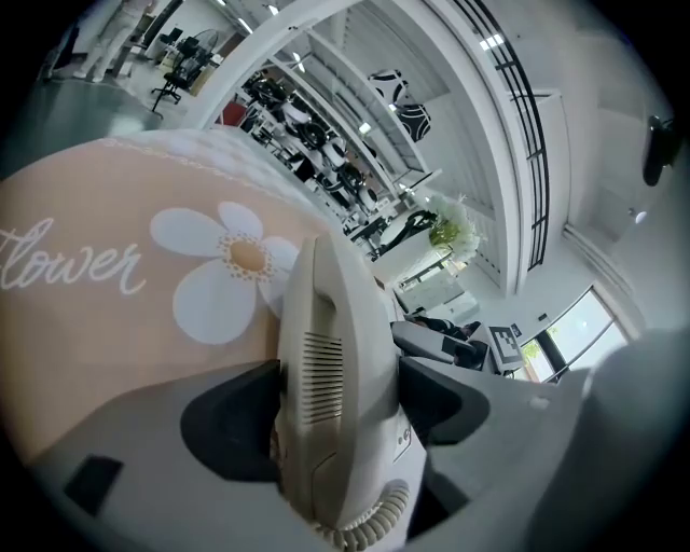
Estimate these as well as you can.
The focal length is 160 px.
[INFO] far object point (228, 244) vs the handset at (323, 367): point (228, 244)
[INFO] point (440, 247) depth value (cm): 30.6
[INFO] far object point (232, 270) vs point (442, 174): point (442, 174)
